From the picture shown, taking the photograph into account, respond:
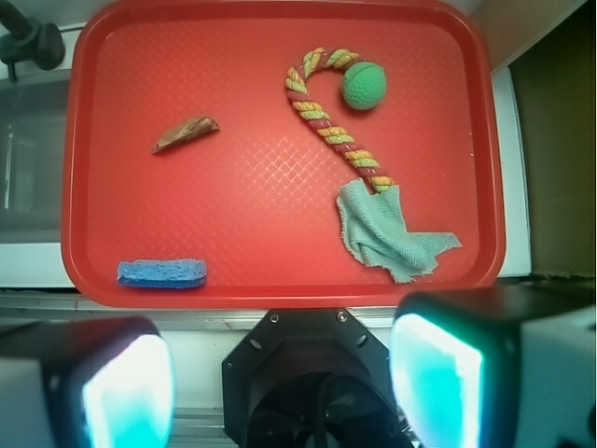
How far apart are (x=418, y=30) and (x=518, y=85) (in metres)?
0.120

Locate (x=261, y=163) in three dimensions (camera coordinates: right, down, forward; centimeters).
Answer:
(-2.1, -6.1, 29.1)

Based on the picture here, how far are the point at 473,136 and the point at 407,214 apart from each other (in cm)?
10.6

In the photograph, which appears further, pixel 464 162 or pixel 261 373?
pixel 464 162

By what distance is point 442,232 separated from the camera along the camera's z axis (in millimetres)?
286

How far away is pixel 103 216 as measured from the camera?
0.286 metres

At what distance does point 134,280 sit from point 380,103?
0.886ft

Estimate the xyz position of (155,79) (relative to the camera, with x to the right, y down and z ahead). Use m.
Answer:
(-0.127, -0.147, 0.296)

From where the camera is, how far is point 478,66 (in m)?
0.293

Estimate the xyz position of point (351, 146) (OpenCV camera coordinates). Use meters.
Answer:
(0.062, -0.076, 0.281)

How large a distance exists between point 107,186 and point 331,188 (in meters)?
0.213

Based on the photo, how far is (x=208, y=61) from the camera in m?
0.298

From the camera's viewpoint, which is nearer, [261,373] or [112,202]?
[261,373]

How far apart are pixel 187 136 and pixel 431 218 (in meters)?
0.239

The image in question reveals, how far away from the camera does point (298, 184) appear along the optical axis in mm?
290

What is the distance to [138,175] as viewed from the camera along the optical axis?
11.38 inches

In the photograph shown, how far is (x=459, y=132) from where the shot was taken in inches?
11.68

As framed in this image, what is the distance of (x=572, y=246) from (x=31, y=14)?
589 mm

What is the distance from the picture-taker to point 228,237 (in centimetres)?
28.6

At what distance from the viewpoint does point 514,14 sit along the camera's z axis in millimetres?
252
